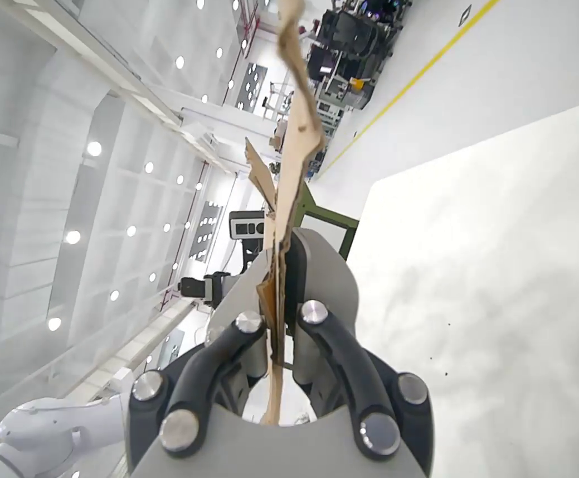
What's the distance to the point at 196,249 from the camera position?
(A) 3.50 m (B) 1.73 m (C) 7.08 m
C
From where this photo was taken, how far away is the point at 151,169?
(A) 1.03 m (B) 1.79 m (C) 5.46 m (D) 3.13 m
C
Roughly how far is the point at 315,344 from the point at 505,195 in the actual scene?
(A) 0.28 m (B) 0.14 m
A
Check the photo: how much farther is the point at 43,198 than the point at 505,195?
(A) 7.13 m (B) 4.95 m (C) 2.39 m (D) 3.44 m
D
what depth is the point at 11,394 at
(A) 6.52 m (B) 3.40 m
B
